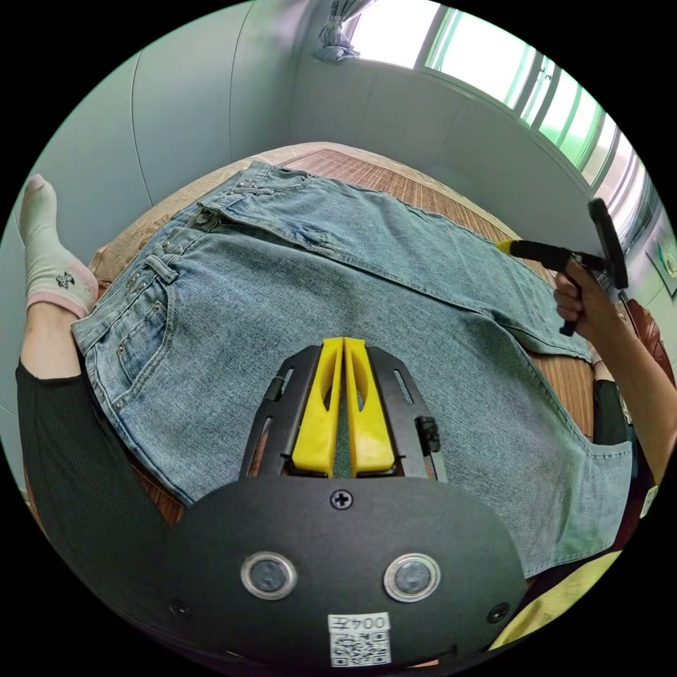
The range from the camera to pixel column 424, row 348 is 188 millimeters.
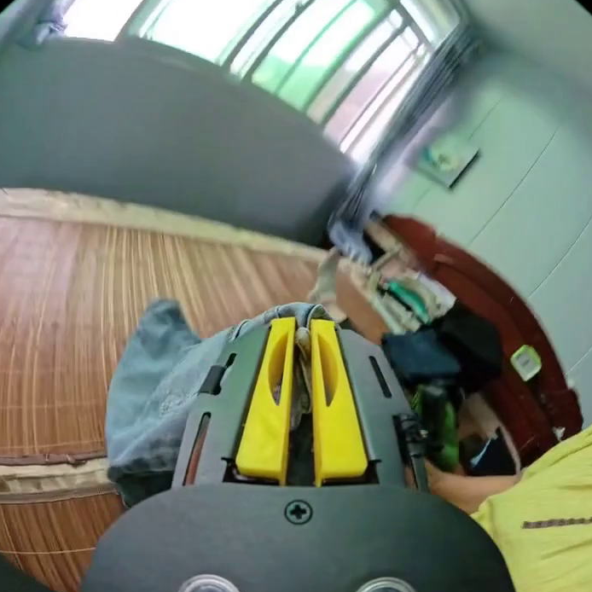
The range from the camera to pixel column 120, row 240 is 645 millimeters.
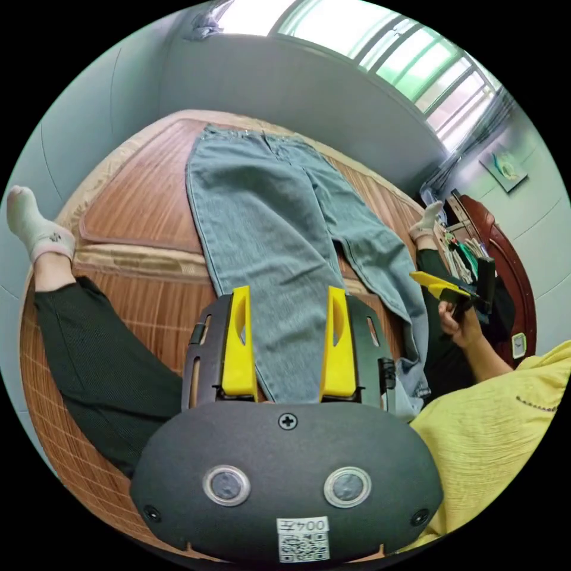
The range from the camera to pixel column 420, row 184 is 1438 millimeters.
